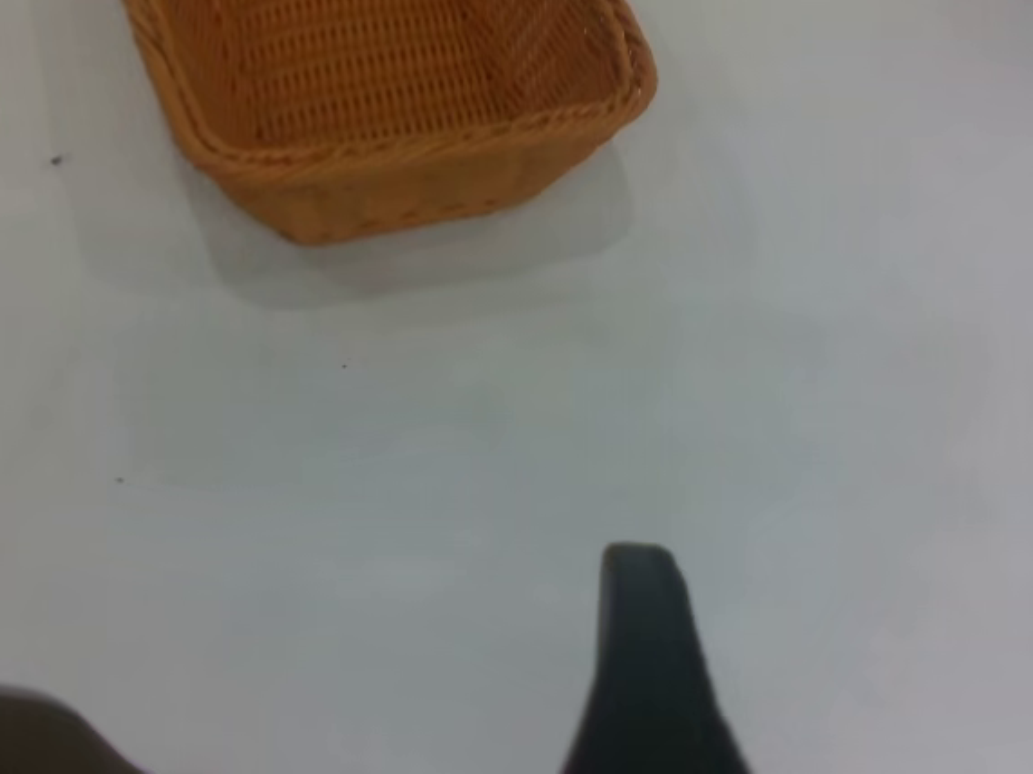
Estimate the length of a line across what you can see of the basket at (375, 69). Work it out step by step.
Physical size ≈ 20.0 cm
Edge pixels: (151, 75), (655, 75)
Apparent size = 655 − 151 = 504 px
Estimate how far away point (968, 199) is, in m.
0.542
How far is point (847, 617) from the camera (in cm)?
43.7
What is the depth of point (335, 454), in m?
0.459
